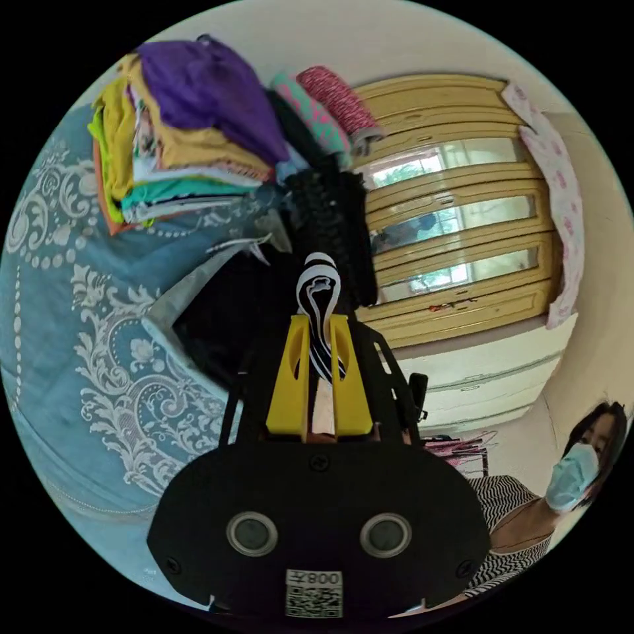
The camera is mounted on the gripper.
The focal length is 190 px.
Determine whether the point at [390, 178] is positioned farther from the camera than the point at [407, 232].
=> No
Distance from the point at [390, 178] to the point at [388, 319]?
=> 111.3 cm
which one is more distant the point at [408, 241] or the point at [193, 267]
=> The point at [408, 241]
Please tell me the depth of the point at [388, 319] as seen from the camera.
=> 157.7 cm
